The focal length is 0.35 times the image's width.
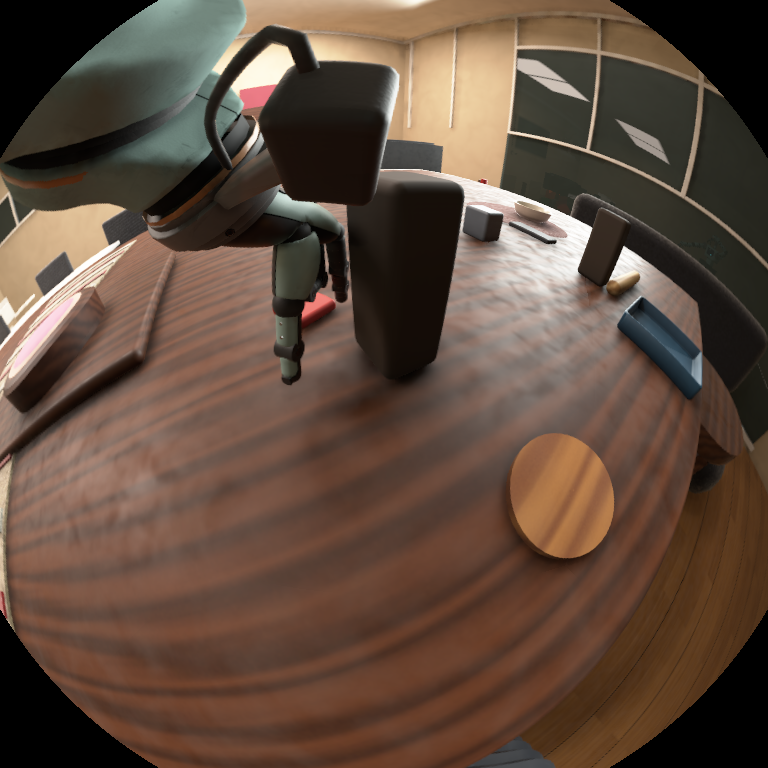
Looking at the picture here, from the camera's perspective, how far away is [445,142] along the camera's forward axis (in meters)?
2.741

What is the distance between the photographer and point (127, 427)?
165 mm

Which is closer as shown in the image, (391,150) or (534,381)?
(534,381)

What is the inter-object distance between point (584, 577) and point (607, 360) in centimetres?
23.2

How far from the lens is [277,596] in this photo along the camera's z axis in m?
0.106

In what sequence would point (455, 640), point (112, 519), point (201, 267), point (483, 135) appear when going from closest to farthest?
point (455, 640) < point (112, 519) < point (201, 267) < point (483, 135)

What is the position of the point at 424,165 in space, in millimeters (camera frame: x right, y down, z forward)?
(338, -1821, 1701)

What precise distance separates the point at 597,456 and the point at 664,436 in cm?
12.8

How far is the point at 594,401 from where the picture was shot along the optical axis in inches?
7.58

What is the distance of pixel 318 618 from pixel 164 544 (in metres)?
0.113

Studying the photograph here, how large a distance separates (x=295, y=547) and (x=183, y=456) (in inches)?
4.35

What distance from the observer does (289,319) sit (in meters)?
0.138

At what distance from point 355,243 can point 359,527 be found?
0.552 ft

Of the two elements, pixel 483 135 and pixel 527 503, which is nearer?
pixel 527 503

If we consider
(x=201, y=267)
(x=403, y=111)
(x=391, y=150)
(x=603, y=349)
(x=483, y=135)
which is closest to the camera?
(x=603, y=349)

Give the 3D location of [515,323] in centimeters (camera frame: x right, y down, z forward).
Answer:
(14.1, -6.5, 25.9)

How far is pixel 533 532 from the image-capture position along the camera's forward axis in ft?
0.403

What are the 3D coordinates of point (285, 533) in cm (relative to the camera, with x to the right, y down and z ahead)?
(-5.7, 8.6, 13.0)

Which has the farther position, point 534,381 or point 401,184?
point 534,381

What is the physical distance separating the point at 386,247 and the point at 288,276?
5.2 cm

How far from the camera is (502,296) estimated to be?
0.294 meters

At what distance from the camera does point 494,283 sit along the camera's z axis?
315 millimetres

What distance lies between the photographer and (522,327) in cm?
25.5
